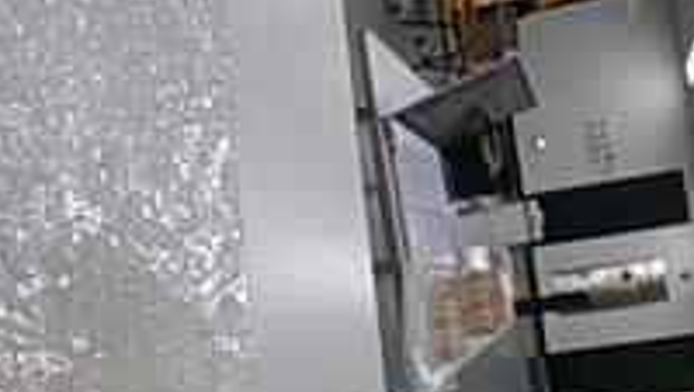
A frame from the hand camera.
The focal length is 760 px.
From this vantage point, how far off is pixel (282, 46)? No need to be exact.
I'd estimate 0.53 m.
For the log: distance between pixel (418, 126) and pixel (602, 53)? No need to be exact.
About 9.79 m, straight-line.
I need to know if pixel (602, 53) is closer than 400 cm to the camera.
no
